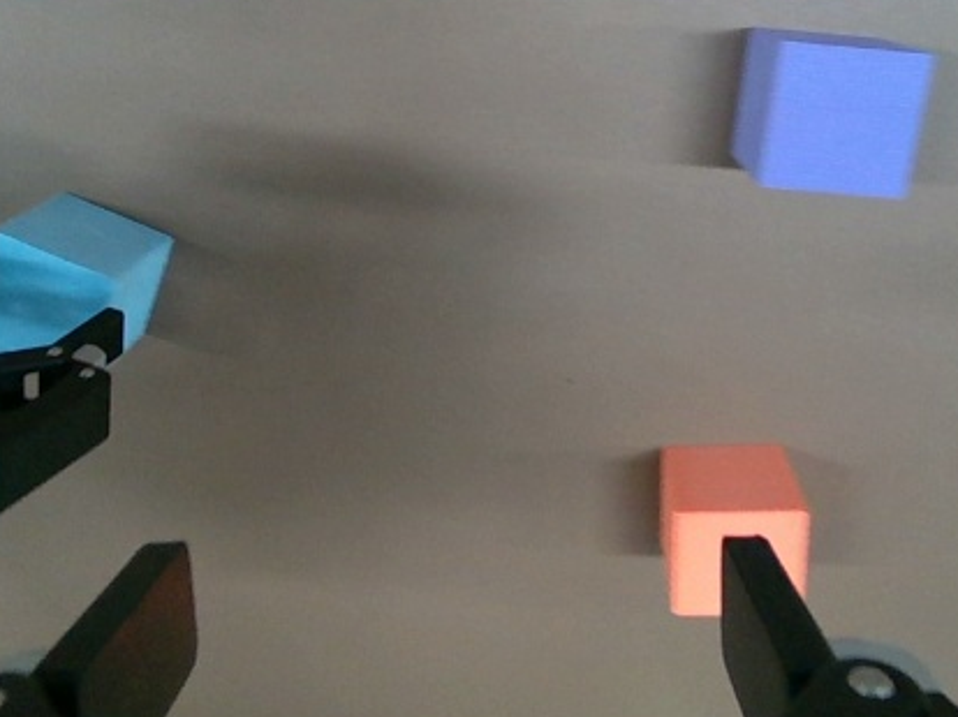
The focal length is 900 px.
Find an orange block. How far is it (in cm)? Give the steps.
Position in the image: (734, 489)
Edge pixels: (664, 531), (809, 527)
Span in the image = √((809 − 664)² + (531 − 527)²) = 145 px
Physical span ≈ 6.8 cm
Depth = focal length × physical span ÷ span in the image = 900 × 6.8 ÷ 145 = 42.2 cm
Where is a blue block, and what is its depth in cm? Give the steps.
Position in the image: (831, 107)
Edge pixels: (821, 190), (842, 39)
Span in the image = √((842 − 821)² + (190 − 39)²) = 152 px
Physical span ≈ 6.0 cm
Depth = focal length × physical span ÷ span in the image = 900 × 6.0 ÷ 152 = 35.5 cm
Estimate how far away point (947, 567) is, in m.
0.492
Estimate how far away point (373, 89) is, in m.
0.419
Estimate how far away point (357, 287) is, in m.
0.452
